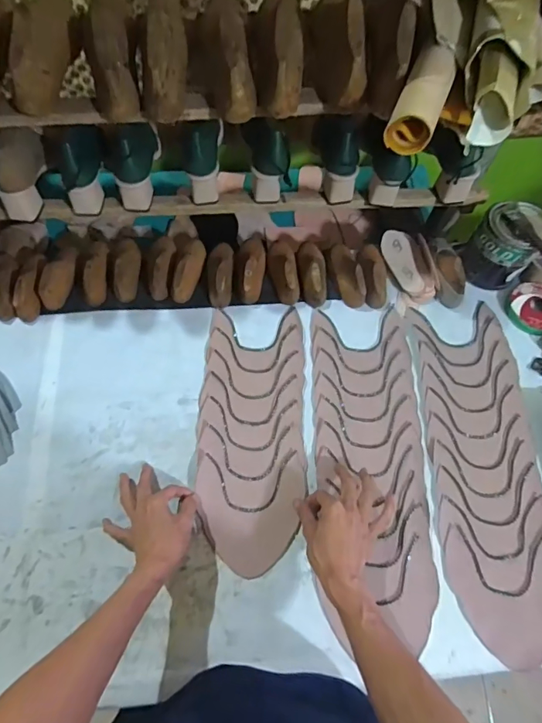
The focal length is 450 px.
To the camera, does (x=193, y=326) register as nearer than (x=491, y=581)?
No

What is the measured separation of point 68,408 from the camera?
732 millimetres

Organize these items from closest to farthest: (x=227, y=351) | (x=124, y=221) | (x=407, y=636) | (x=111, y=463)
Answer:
(x=407, y=636), (x=111, y=463), (x=227, y=351), (x=124, y=221)

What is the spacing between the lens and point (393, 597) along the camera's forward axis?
64.2 cm

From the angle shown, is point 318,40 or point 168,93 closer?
point 168,93

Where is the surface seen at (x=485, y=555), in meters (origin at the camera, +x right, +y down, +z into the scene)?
(0.308, 0.278, 0.669)

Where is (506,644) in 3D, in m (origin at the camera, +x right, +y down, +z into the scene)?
(0.314, 0.377, 0.627)

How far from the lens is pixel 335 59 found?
0.57 m

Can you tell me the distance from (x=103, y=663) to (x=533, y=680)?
1.37 meters

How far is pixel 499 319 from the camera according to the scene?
81.7cm

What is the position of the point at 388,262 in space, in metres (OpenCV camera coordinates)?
(0.222, -0.189, 0.851)

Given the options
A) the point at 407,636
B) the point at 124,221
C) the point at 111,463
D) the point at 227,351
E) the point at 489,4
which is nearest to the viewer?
the point at 489,4

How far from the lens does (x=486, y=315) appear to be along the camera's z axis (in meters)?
0.82

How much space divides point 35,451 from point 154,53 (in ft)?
1.95

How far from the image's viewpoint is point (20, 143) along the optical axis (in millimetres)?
672

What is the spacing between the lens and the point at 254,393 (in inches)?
29.55

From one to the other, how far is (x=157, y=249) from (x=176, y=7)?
36.6 centimetres

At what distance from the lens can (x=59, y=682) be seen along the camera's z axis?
377 mm

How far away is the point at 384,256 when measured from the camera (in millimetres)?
852

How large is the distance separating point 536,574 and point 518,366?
1.060 ft

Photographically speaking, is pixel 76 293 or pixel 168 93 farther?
pixel 76 293

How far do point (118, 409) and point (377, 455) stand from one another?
42.6 centimetres

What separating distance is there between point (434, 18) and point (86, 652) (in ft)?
2.57
